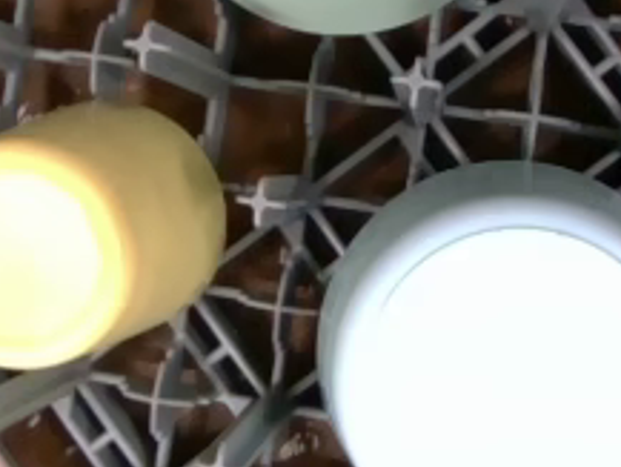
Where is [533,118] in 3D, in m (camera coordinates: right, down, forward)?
(0.075, -0.038, 0.304)

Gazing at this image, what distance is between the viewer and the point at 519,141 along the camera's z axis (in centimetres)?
31.1

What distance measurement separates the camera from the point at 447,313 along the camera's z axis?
9.51 inches

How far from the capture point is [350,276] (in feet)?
0.865

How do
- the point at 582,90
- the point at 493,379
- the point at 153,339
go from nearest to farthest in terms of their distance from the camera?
the point at 493,379
the point at 582,90
the point at 153,339

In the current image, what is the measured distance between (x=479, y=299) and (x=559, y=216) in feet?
0.099

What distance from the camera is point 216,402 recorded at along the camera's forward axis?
337 mm

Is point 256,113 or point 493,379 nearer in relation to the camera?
point 493,379

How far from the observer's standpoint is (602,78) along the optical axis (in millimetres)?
309

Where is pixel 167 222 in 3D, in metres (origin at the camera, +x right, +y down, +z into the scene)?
(-0.038, -0.003, 0.257)

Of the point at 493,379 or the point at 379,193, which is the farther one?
the point at 379,193

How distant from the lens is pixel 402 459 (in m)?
0.245

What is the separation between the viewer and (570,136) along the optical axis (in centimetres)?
31.1

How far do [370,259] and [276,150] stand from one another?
0.091 m

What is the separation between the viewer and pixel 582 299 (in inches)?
9.26

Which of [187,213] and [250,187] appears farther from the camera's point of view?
[250,187]

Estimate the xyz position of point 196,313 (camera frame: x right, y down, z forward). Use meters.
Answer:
(-0.039, 0.028, 0.337)

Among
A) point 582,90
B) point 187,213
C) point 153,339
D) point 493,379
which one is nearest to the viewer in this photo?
point 493,379

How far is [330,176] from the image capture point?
32.3 centimetres

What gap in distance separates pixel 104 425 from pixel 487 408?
156 mm

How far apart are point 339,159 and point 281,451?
0.352 feet

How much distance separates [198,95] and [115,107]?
1.63 inches
